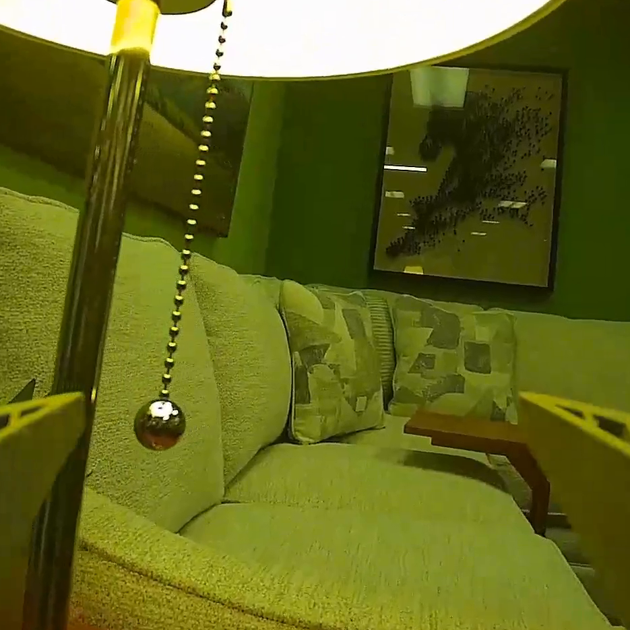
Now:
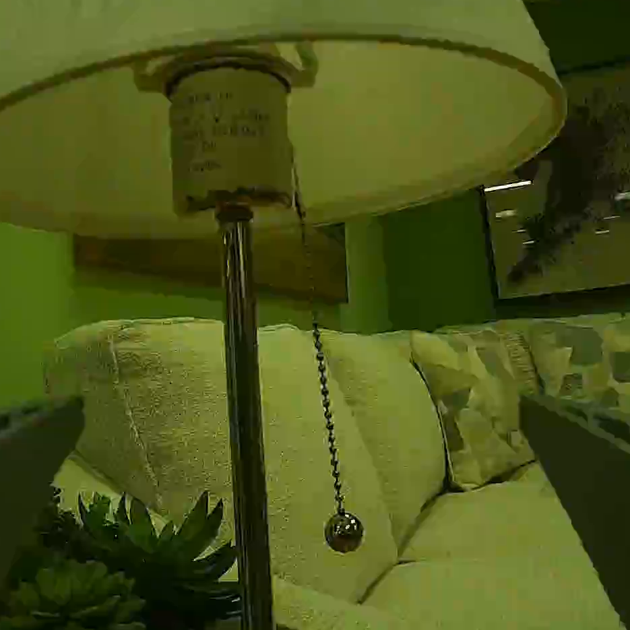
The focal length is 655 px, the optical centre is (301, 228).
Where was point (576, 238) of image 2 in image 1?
[459, 227]
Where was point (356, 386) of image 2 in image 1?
[218, 317]
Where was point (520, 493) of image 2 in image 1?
[357, 456]
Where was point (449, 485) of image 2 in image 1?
[288, 435]
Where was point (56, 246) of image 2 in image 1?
out of view
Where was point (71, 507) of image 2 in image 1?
out of view
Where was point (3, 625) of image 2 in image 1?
out of view
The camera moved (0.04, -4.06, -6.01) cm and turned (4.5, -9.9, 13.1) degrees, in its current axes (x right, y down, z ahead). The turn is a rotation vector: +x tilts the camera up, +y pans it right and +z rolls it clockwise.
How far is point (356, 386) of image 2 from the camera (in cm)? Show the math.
Same point in image 1: (218, 317)
Lens distortion: small
With the camera's turn undone = (218, 317) rotated by (-4.5, 9.9, -13.1) degrees = (359, 373)
Shift in y = 373 − 386 = -13 px
Pixels from centre = 373 − 228 = 145 px
Depth = (focal length × move down − pixels from centre × move ahead) ÷ shift = (655 × (-4.06) − 145 × (-6.01)) ÷ (-13) = (-2659.3 − (-871.45)) ÷ (-13) = -1787.85 ÷ (-13) = 137.5 cm
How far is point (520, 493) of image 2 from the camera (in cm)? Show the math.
Same point in image 1: (357, 456)
Lens distortion: too large to triangulate
Depth by eye ≈ 152.2 cm
